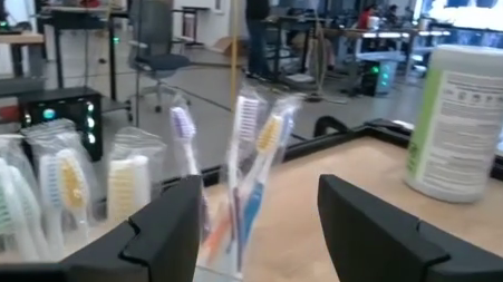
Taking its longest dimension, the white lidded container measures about 213 mm.
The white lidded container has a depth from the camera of 473 mm.
